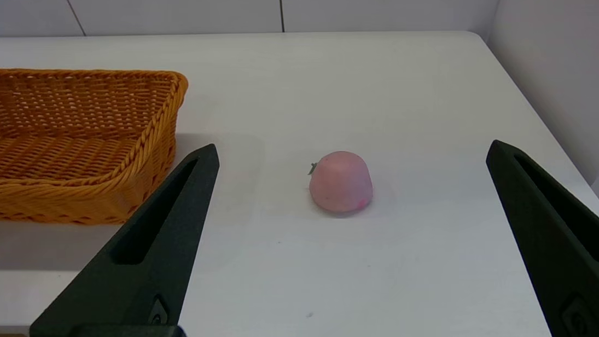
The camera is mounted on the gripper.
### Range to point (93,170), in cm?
39.0 centimetres

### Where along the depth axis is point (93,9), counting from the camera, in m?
0.662 metres

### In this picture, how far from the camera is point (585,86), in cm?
39.0 centimetres

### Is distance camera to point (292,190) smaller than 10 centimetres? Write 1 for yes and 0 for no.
0

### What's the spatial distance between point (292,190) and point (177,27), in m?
0.483 metres

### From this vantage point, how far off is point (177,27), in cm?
67.2 centimetres

